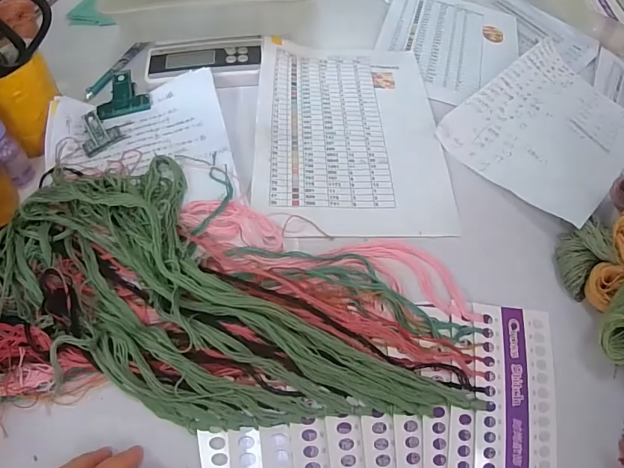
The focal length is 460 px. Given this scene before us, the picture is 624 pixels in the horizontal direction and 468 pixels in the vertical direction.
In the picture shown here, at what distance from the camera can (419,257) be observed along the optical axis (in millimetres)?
422

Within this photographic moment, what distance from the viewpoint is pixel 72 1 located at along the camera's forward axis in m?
0.67

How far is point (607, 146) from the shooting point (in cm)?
50.9

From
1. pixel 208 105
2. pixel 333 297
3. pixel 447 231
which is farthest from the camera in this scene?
pixel 208 105

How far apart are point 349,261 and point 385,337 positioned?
0.08 meters

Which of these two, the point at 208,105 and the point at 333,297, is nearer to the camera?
the point at 333,297

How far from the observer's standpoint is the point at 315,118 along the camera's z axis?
51.5 centimetres

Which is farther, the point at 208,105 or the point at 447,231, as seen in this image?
the point at 208,105

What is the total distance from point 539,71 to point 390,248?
0.38 meters

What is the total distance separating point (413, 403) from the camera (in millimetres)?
343

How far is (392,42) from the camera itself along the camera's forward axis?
60.9 cm

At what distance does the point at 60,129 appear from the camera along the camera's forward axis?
465 mm

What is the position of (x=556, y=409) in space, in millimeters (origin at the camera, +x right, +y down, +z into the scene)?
(222, 156, 350)

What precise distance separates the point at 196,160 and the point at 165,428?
27.0cm

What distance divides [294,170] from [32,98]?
11.86 inches

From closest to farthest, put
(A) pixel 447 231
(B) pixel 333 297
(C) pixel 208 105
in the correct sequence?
(B) pixel 333 297, (A) pixel 447 231, (C) pixel 208 105

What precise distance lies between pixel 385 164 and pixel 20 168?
408mm

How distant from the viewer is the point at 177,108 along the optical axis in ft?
1.66

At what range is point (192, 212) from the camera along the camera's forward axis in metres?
0.42

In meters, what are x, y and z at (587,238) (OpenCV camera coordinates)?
(0.276, 0.003, 0.401)

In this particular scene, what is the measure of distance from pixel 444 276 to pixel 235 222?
0.656 feet

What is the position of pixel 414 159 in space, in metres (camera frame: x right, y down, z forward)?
(0.112, -0.080, 0.487)
